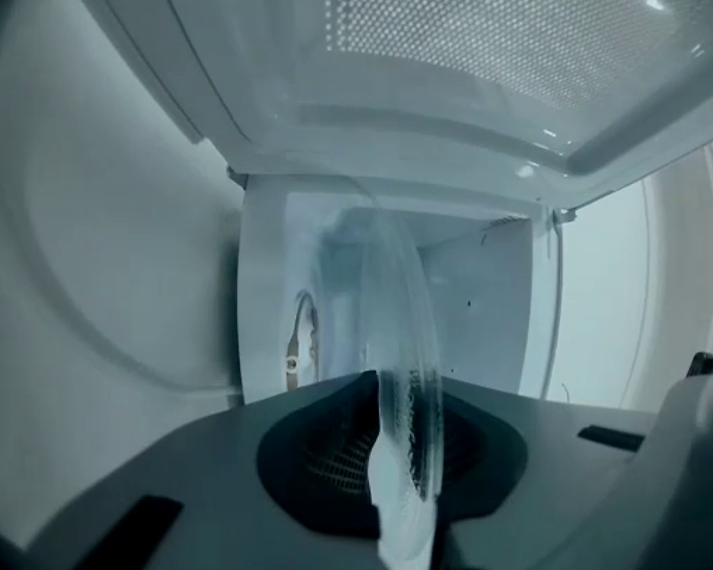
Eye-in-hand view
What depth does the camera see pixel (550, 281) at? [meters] about 0.129 m
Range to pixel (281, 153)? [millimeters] about 91 mm
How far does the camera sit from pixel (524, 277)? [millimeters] about 137 mm
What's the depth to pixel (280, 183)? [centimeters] about 12.1 cm
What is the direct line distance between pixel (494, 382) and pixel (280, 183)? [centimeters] about 23.9 cm
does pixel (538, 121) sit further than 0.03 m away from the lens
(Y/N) Y
